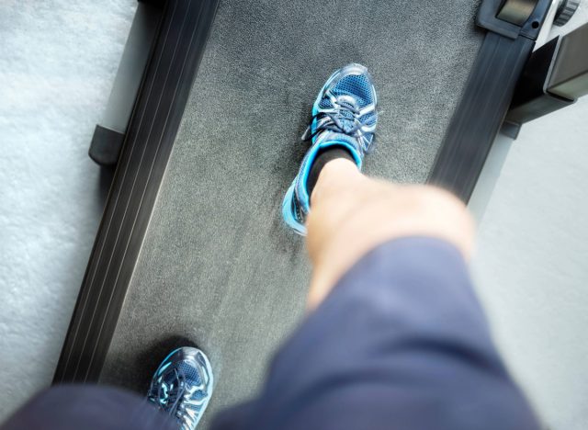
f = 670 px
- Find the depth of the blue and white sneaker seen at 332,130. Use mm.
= 1080
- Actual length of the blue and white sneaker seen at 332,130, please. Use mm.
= 285
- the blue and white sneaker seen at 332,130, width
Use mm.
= 103
